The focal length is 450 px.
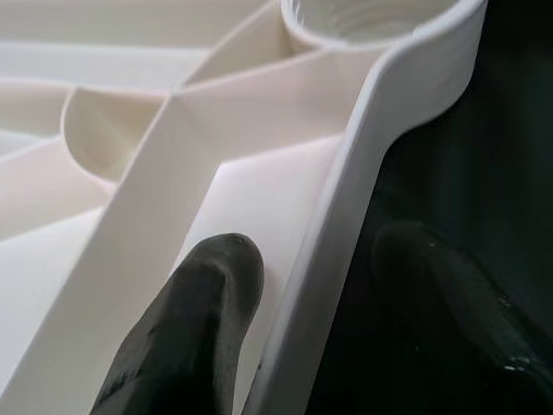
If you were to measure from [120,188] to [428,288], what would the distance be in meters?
0.09

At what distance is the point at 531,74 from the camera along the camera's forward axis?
0.14 meters

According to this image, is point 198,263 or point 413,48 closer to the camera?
point 198,263

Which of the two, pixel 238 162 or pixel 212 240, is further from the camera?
pixel 238 162

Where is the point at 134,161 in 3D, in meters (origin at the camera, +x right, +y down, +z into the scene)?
(-0.043, -0.014, 0.134)

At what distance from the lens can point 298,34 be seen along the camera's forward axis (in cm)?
13.3

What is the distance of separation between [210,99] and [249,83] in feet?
0.05

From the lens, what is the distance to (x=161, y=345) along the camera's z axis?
6.1 cm

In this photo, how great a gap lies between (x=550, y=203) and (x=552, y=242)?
0.01m

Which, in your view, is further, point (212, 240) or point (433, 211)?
point (433, 211)

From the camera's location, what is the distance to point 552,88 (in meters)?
0.13

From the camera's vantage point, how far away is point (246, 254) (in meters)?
0.08

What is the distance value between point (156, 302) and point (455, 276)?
48 mm

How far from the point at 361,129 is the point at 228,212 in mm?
53

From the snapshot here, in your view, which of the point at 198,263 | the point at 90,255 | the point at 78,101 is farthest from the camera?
the point at 78,101

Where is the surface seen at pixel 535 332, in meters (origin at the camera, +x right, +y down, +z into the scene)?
(0.043, 0.021, 0.073)

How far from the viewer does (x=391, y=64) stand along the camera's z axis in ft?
0.39

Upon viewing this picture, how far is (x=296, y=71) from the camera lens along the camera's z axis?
128mm

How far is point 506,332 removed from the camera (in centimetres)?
6.3

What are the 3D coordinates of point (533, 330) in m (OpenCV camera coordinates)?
(0.043, 0.020, 0.074)

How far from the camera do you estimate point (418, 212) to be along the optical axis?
0.13m

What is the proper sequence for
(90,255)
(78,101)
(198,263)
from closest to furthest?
(198,263), (90,255), (78,101)

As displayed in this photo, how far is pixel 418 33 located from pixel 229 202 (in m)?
0.08
